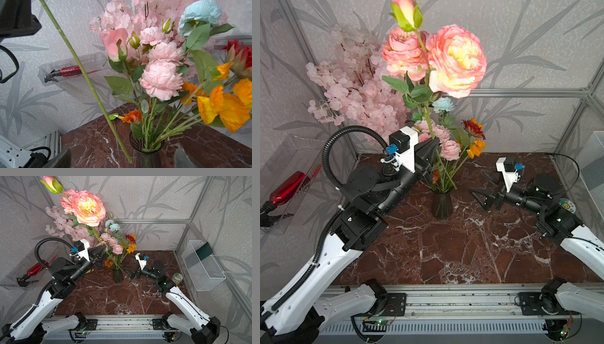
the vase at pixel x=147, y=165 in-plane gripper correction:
7 cm right, 22 cm down
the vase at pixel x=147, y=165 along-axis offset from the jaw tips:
12 cm
